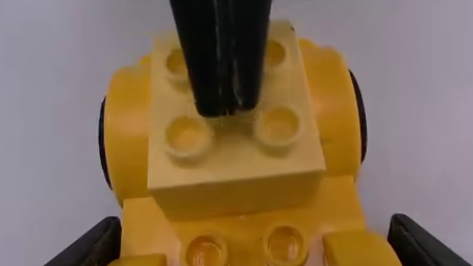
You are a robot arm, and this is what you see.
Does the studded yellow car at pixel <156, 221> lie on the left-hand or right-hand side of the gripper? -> left
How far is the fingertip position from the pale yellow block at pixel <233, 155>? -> about 3 cm
